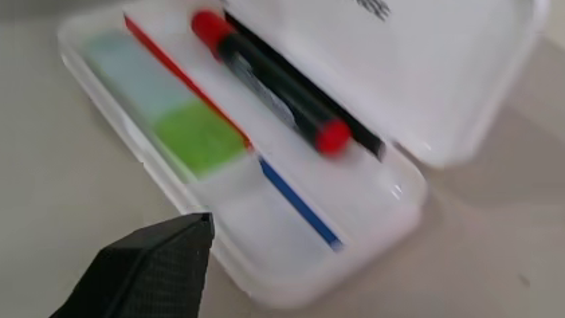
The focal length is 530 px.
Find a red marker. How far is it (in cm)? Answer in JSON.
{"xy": [287, 99], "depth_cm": 26.1}
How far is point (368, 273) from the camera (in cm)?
22.3
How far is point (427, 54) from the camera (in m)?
0.24
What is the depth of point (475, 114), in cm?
22.4
